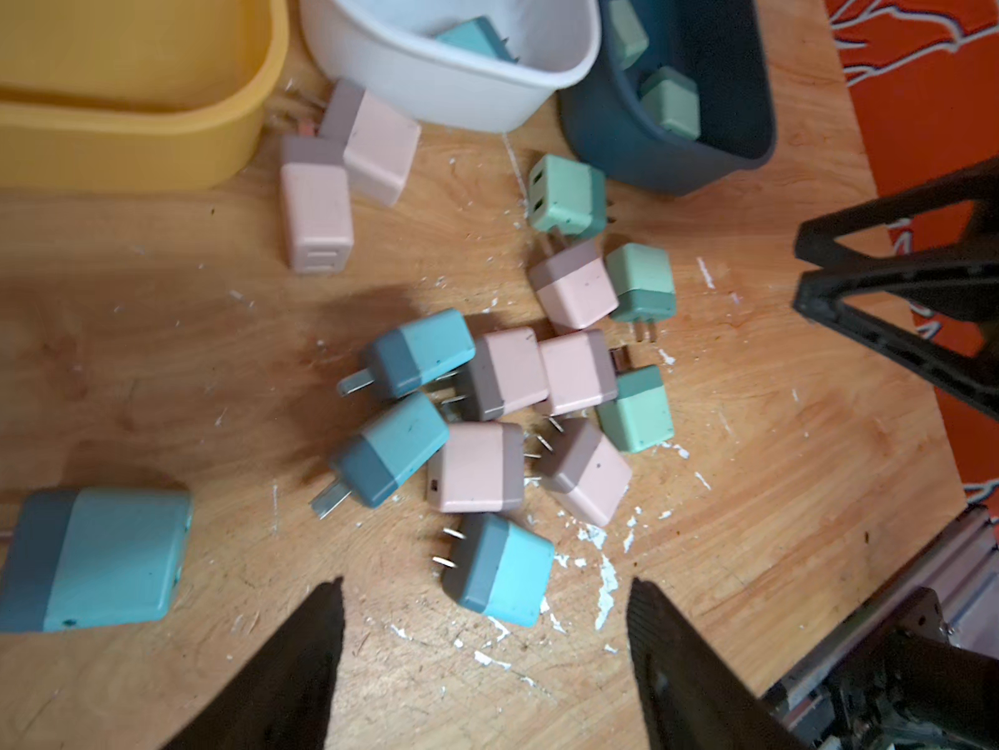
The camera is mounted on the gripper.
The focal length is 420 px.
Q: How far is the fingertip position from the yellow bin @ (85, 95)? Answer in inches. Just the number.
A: 9.6
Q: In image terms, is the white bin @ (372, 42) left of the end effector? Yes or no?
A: Yes.
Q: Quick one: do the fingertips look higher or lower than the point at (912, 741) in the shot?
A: Higher.
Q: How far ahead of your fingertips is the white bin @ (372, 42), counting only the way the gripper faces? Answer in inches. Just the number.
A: 6.4
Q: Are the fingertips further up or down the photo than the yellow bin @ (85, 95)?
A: Down.
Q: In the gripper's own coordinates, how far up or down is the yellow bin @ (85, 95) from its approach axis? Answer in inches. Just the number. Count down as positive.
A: -4.0
